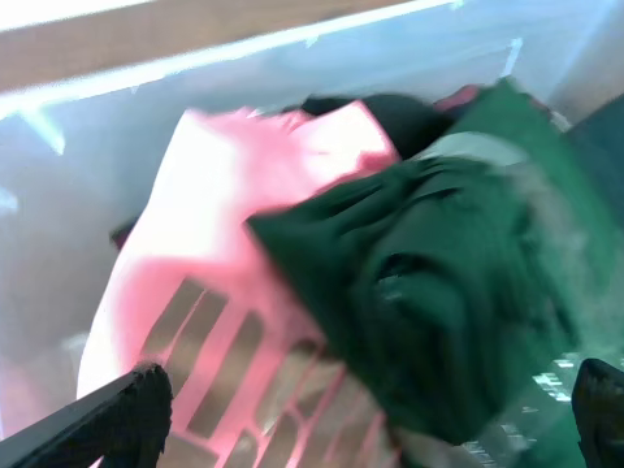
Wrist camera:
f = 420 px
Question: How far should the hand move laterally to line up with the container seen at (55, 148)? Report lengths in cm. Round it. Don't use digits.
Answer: left by thirteen centimetres

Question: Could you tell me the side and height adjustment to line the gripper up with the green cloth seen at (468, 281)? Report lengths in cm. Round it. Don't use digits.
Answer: right by three centimetres, then up by zero centimetres

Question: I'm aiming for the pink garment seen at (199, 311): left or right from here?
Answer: left

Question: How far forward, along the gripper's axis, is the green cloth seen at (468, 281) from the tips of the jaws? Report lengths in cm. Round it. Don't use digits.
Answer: four centimetres

